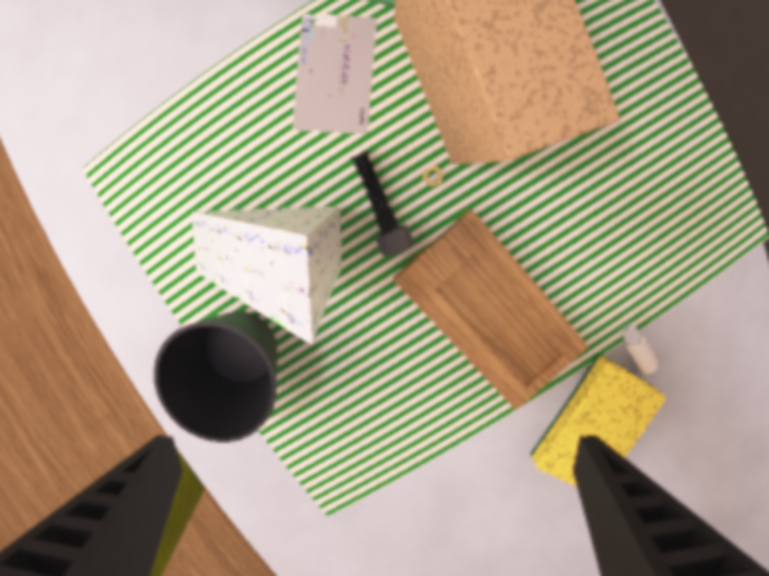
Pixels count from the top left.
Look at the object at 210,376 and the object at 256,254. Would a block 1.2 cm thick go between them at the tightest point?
Yes
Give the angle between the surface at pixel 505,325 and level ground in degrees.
0°
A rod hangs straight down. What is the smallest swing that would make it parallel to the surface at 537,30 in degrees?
90°
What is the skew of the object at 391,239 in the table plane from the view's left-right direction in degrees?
68°
